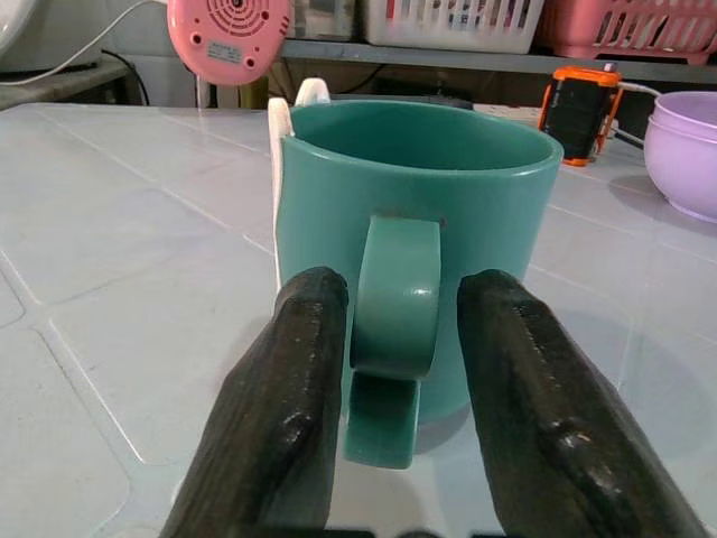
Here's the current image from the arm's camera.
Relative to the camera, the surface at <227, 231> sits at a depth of 274 millimetres.
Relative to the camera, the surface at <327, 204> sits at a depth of 116 millimetres.
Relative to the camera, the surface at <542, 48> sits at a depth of 612 millimetres.
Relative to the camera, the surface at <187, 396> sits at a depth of 158 millimetres.
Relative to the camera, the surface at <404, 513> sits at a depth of 125 millimetres.
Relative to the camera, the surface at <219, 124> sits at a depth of 496 millimetres.
